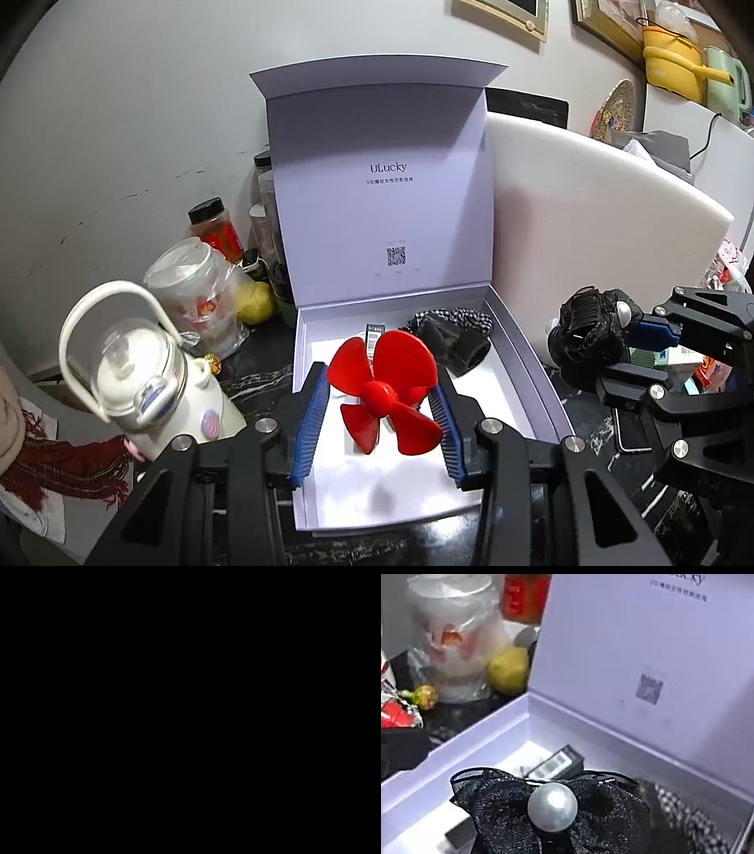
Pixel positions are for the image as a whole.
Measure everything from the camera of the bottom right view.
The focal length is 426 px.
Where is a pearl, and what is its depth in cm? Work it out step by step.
Location: (557, 811)
Opposite edges: (541, 785), (563, 831)
Size in the image = √((563 − 541)² + (831 − 785)²) = 51 px
True size ≈ 1.2 cm
Depth = focal length × true size / size in the image = 426 × 1.2 / 51 = 10.0 cm
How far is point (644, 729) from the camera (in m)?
0.324
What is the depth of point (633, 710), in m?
0.326
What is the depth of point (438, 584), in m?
0.399
